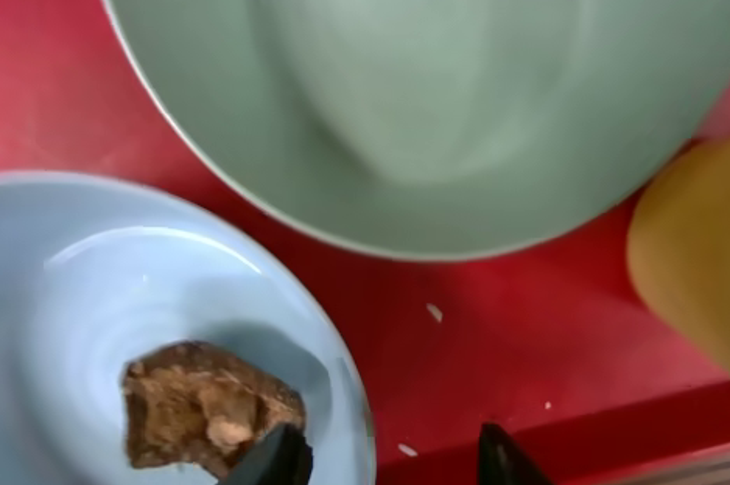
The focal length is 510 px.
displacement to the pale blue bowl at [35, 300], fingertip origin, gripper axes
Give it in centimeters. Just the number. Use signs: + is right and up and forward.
[-8.8, +1.1, +3.8]

